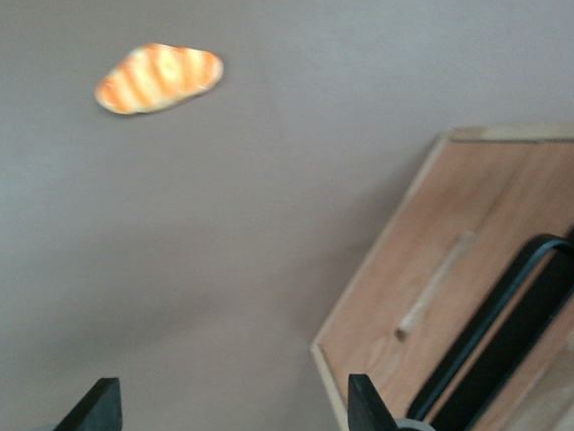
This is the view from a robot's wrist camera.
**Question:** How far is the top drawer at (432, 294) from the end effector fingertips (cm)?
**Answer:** 25.7 cm

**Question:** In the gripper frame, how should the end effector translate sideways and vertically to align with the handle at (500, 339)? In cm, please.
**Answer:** Right 17.8 cm and down 3.2 cm

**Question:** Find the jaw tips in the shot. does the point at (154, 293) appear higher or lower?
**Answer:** Higher

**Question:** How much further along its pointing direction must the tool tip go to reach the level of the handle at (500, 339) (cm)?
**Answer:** 9.5 cm

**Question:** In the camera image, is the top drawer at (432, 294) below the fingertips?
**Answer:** No

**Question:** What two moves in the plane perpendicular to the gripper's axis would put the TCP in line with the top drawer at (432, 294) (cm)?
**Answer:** Right 17.2 cm and down 3.0 cm

